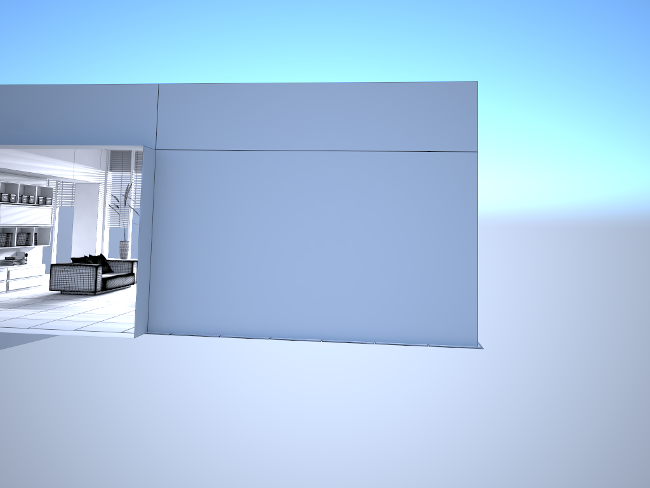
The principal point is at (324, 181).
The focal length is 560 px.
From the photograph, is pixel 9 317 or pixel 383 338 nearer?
pixel 383 338

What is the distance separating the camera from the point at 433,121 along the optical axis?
659 centimetres

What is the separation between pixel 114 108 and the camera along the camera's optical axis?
704cm

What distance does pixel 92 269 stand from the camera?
9902 mm

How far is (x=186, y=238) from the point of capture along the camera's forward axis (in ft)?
22.3

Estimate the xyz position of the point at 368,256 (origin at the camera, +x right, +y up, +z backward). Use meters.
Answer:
(0.51, -0.87, -6.55)

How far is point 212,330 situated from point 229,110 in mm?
2660

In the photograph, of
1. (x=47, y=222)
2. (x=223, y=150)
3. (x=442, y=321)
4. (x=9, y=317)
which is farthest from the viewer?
(x=47, y=222)

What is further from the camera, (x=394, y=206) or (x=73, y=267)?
(x=73, y=267)

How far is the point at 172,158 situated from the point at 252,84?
1.35 metres

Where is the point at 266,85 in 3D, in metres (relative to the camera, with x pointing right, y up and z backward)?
(-0.72, 1.18, -6.85)

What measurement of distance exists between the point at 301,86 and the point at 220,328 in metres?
3.07

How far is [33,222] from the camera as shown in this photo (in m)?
11.3

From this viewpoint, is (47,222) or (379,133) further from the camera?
(47,222)

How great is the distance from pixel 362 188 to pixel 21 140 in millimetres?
4390

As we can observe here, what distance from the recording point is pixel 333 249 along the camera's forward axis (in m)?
6.60

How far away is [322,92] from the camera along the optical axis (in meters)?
6.77

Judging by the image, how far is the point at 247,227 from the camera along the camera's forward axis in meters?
6.73

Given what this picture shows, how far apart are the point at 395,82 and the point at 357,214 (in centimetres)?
163

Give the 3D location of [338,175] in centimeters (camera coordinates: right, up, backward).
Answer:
(16, 7, -667)

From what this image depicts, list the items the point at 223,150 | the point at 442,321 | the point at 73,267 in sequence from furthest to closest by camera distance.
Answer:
the point at 73,267 > the point at 223,150 > the point at 442,321

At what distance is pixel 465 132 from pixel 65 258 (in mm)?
17698

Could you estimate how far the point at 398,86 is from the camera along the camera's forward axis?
263 inches
